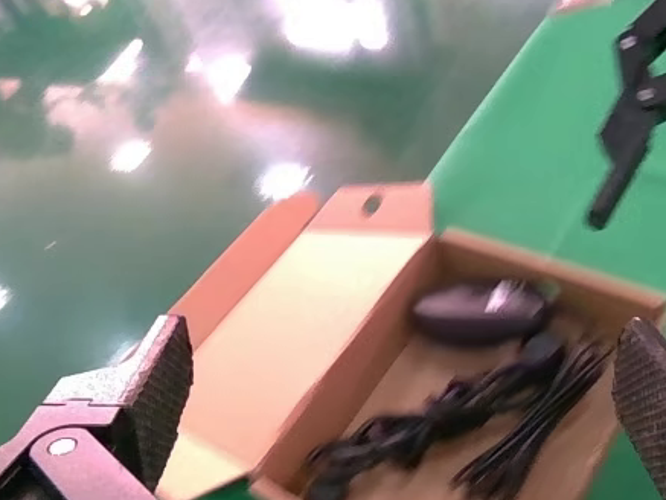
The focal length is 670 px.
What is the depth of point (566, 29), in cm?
73.0
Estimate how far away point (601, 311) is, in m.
0.467
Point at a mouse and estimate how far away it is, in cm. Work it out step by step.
Location: (476, 311)
Endpoints: (412, 319), (550, 309)
Span in pixels = sqrt((550 - 412)**2 + (319 - 309)**2) = 138 px
True span ~ 10.4 cm
Distance from the camera = focal length * true span / span in pixels = 670 * 10.4 / 138 = 50.5 cm
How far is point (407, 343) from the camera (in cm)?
52.9
